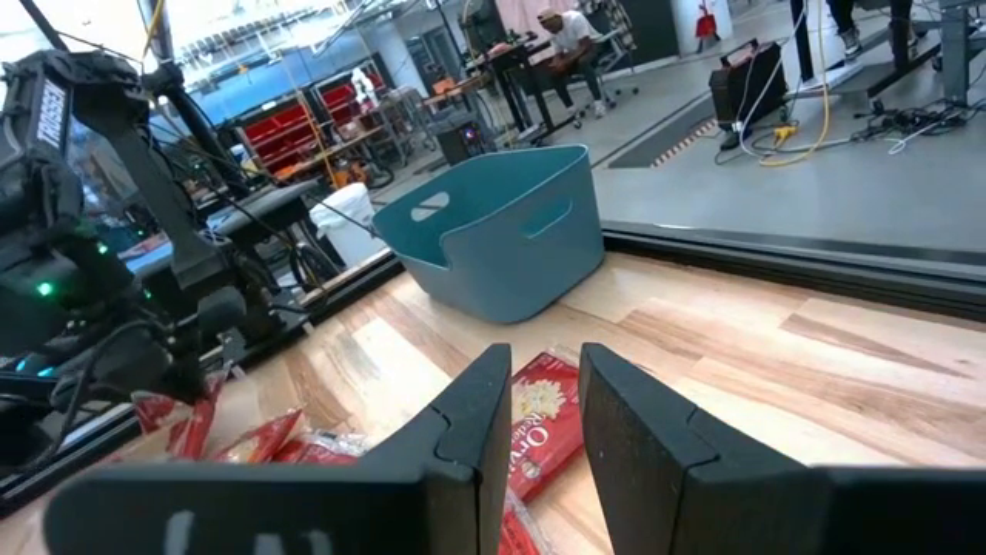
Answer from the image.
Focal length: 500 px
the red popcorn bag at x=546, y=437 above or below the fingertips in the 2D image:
Below.
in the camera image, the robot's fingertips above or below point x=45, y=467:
Above.
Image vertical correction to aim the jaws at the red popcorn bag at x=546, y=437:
Down.
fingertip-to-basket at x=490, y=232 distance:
34.9 centimeters.
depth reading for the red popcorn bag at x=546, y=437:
31.8 centimeters.
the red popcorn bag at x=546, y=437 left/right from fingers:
2.0 centimeters right.
